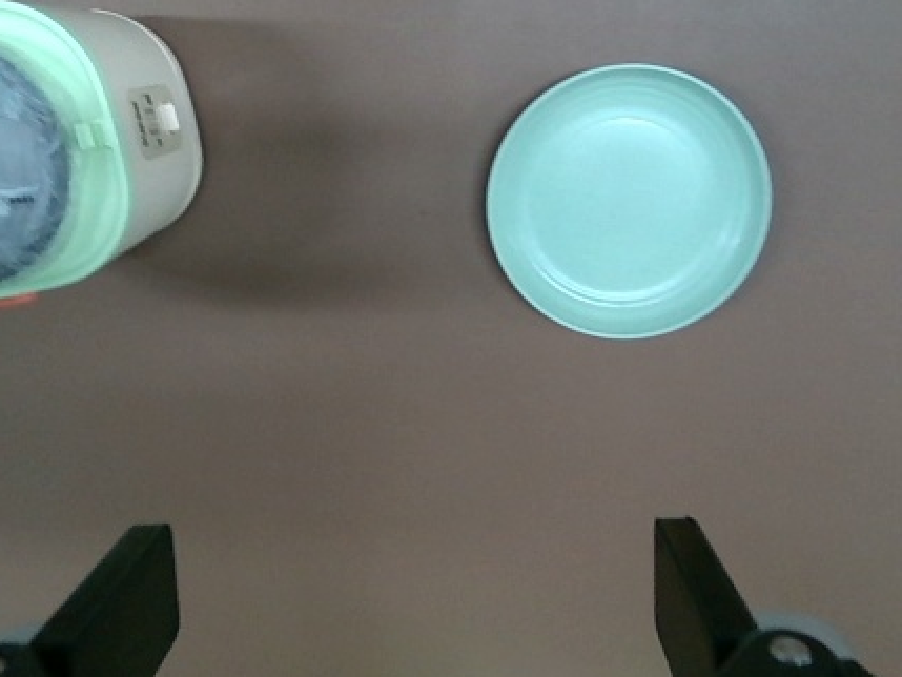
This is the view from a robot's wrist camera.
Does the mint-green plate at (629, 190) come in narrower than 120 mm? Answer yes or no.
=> No.
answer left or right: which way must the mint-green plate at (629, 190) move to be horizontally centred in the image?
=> Left.
